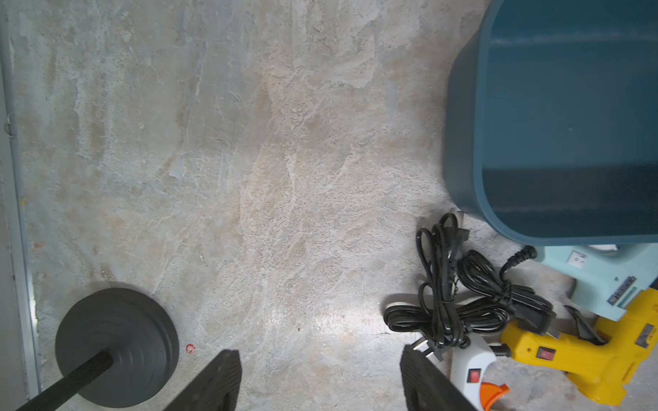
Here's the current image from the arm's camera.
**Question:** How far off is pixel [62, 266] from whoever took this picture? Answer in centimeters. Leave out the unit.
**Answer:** 21.9

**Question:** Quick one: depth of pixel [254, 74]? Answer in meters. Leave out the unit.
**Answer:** 0.212

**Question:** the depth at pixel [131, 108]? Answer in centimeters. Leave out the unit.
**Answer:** 21.1

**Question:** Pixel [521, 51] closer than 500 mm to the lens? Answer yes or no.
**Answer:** Yes.

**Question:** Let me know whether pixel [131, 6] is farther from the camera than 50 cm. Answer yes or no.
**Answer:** No.

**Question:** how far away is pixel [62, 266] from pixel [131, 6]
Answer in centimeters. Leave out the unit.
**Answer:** 22.6

